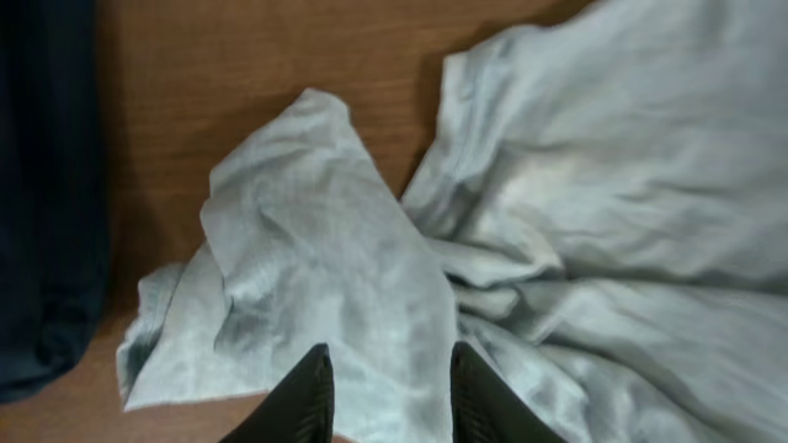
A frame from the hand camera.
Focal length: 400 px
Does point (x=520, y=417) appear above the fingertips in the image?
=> no
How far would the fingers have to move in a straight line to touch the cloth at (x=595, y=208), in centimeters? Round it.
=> 14 cm
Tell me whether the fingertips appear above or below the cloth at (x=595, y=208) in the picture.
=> below
